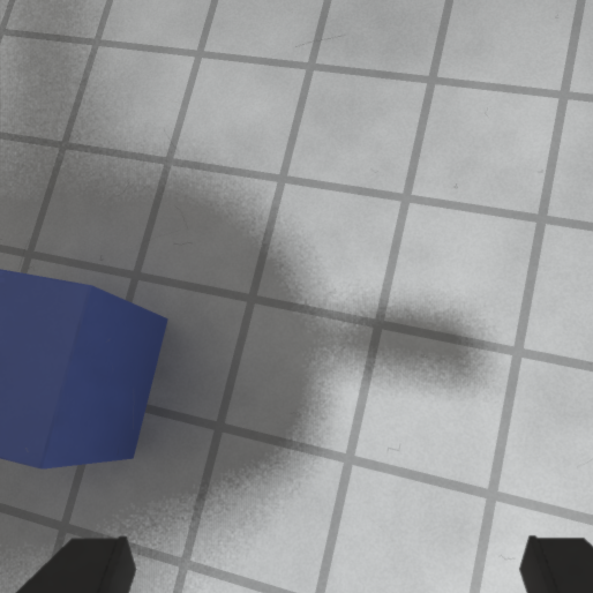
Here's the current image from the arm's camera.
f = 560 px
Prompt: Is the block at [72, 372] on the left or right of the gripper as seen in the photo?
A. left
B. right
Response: A

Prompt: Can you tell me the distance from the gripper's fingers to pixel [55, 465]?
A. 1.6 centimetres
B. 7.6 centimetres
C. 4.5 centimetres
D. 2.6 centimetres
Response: B

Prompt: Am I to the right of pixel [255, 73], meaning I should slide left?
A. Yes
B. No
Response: A

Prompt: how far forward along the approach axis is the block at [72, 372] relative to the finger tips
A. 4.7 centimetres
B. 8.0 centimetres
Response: A

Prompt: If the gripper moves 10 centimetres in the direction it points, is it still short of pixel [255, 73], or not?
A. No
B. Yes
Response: B

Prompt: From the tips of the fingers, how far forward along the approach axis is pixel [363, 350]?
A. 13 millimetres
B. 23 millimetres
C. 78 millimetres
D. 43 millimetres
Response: C

